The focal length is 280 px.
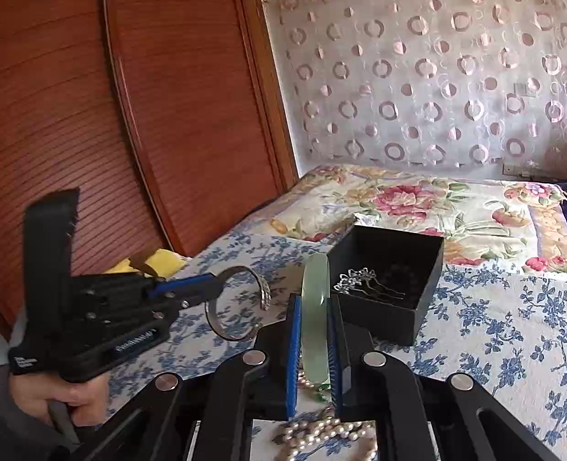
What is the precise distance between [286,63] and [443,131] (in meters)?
1.37

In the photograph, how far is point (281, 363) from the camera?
0.255ft

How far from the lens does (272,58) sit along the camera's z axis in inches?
82.18

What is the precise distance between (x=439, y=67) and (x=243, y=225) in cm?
165.5

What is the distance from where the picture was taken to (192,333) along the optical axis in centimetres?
35.4

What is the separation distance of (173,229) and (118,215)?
22.7 centimetres

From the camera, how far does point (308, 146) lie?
94.10 inches

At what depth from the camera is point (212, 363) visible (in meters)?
0.30

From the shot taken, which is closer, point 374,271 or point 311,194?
point 374,271

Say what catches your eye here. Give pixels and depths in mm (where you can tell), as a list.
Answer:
- pale green bangle (315, 314)
- bed (521, 337): 199 mm
- pearl strand (328, 452)
- black box (383, 291): 316 mm

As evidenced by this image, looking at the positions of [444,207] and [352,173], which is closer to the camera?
[444,207]

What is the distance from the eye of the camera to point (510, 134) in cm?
137.7

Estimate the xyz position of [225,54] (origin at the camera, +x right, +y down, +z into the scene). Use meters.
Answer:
(-0.284, -0.797, 1.095)

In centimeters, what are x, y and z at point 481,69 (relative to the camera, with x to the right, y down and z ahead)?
(126.6, -108.0, 128.6)

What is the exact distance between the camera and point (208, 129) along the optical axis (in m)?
1.10

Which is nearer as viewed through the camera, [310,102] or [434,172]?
[434,172]

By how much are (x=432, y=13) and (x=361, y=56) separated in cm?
64.3

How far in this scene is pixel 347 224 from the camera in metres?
1.01
